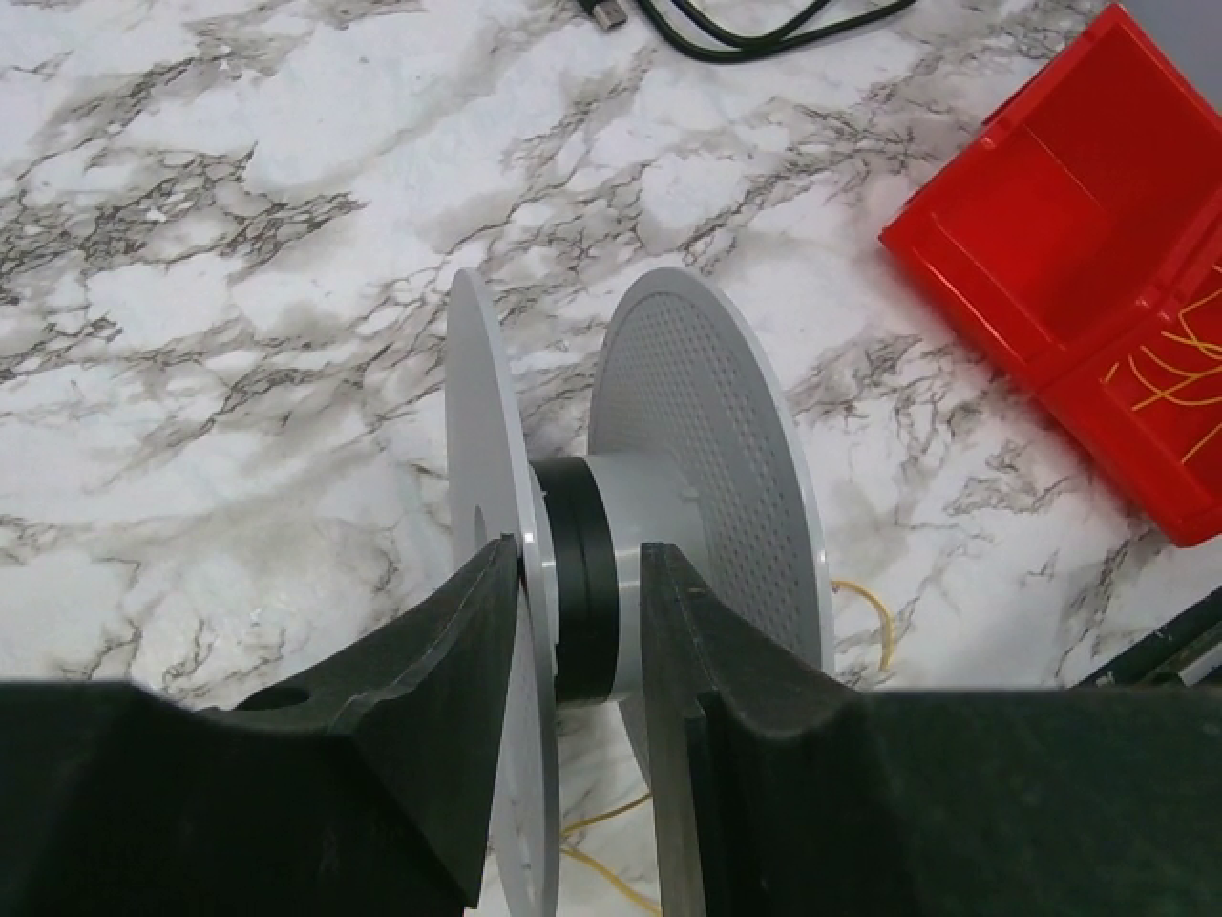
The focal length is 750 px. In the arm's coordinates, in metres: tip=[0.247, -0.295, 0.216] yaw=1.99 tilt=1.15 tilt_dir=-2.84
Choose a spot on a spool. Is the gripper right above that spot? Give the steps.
Spool: pixel (694, 463)
Where the gripper would land: (540, 588)
Offset right in the image ≈ 0.041 m
Offset up in the image ≈ 0.034 m
Image right, in the arm's axes = (cos(yaw), sin(yaw)) = (cos(1.99), sin(1.99)) = (-0.407, 0.913)
Image up, in the arm's axes = (-sin(yaw), cos(yaw)) = (-0.913, -0.407)
Move = offset right × image right + offset up × image up = 0.041 × (-0.407, 0.913) + 0.034 × (-0.913, -0.407) = (-0.048, 0.024) m
Goal = tip + move = (0.247, -0.295) + (-0.048, 0.024) = (0.199, -0.271) m
Distance to move = √((-0.048)² + 0.024²) = 0.054 m
Lined up (within 0.02 m)? 0.054 ≥ 0.02, so no
